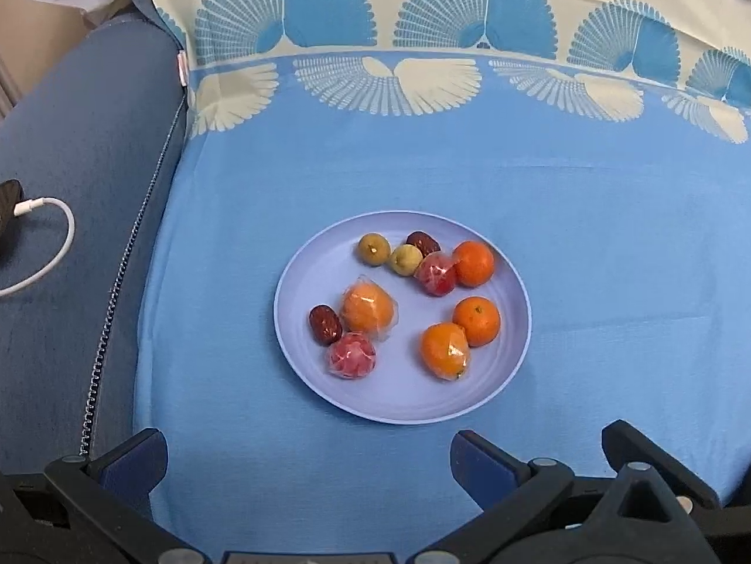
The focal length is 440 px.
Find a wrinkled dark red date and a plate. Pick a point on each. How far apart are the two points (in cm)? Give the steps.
Wrinkled dark red date: pixel (323, 318), depth ≈ 33.6 cm
Plate: pixel (400, 392), depth ≈ 31.4 cm
Offset across the image ≈ 7.9 cm
Depth offset = 33.6 - 31.4 = 2.2 cm
Distance = √(offset across the image² + depth offset²) = √(7.9² + 2.2²) = 8.2 cm
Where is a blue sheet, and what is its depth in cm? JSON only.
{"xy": [648, 238], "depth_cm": 36.5}
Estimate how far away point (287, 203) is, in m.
0.448
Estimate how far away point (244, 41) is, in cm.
54.0
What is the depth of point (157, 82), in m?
0.474
